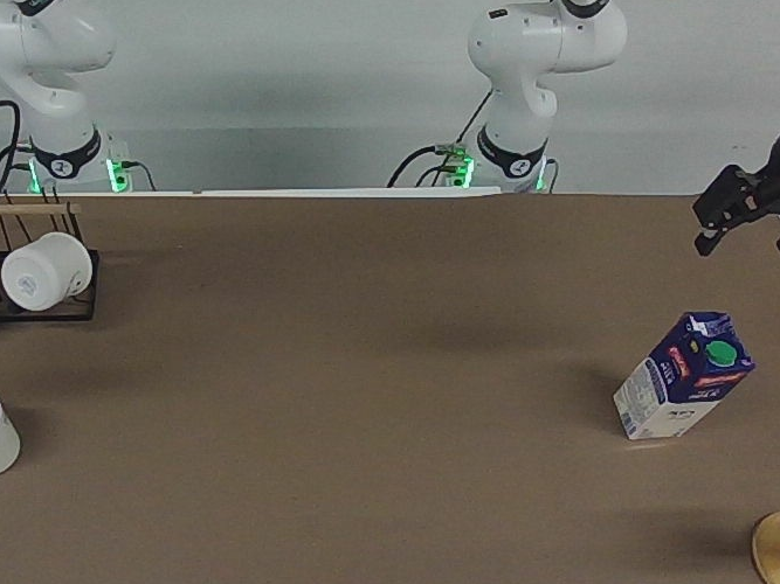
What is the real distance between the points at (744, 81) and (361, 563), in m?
1.72
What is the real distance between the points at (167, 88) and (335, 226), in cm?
80.6
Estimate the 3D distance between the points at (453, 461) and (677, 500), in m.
0.29
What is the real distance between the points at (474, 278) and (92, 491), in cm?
65.7
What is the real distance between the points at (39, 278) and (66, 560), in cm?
36.3
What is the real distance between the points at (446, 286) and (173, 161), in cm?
108.7
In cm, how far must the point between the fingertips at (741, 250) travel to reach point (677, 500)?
35.3
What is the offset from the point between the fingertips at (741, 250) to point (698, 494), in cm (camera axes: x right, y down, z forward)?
6.2, 29.7, 19.0
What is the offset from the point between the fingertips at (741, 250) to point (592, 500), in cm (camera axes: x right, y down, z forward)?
-8.3, 30.2, 17.7
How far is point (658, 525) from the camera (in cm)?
90.8
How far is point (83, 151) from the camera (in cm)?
126.8
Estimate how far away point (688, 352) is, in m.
0.87
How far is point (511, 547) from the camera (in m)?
0.89
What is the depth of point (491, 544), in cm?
89.2
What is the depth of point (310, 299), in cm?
111.5
